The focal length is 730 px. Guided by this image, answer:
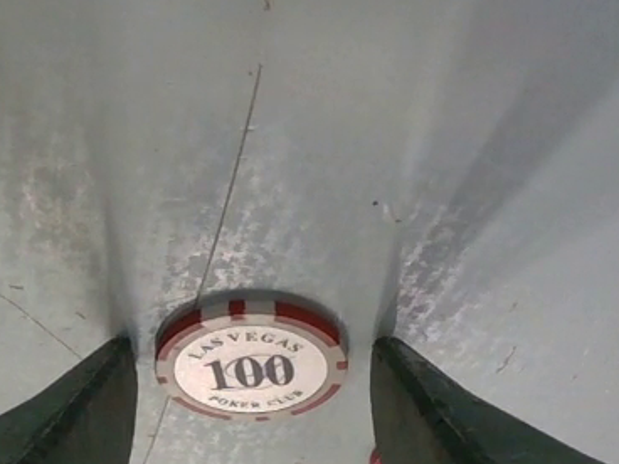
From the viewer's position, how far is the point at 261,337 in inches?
5.49

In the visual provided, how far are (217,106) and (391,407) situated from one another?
2.38 inches

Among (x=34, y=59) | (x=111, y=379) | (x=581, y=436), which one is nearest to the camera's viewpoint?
(x=34, y=59)

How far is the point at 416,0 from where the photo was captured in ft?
0.31

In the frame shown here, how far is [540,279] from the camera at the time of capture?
0.14m

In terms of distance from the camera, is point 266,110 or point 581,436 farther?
point 581,436

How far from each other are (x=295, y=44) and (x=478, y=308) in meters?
0.07

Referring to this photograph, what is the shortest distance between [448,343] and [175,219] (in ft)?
0.21

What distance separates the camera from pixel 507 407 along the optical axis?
0.17 metres

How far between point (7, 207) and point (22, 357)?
0.04m

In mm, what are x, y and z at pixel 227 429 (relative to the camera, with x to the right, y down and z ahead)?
(-20, 47, 170)

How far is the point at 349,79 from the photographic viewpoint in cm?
10.3

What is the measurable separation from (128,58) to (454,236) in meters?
0.06

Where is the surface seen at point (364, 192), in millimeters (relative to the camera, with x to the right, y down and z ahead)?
(9, -6, 119)

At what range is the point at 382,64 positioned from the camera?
10.2 centimetres

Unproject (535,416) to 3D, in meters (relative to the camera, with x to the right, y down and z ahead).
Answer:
(0.053, 0.044, 0.173)

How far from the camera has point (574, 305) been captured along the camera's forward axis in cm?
14.3

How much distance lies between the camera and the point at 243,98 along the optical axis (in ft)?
0.34

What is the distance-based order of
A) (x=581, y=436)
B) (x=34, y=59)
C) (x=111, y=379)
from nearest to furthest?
(x=34, y=59), (x=111, y=379), (x=581, y=436)

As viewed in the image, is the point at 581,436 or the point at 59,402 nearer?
the point at 59,402

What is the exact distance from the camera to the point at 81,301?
13.4 centimetres

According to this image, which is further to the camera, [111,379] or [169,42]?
[111,379]

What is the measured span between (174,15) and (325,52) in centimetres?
2.1
